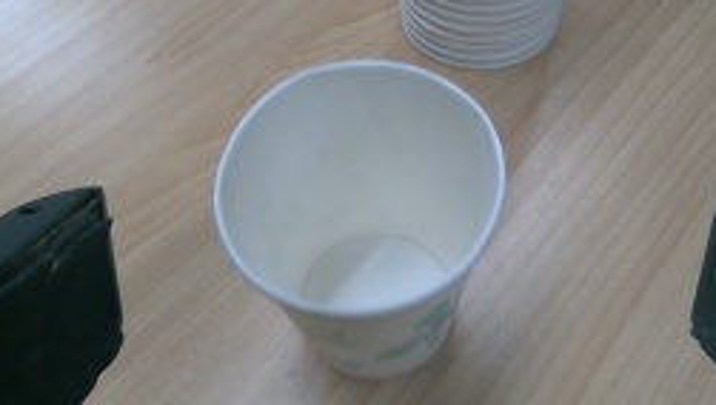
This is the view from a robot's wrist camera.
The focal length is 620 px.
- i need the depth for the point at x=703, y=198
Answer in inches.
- ~9.0 in
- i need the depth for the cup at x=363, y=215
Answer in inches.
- ~8.7 in
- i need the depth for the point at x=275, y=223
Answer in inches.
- ~7.6 in
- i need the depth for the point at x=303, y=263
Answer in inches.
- ~8.7 in
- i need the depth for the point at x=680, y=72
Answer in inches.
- ~10.4 in
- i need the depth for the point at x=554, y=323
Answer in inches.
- ~8.1 in
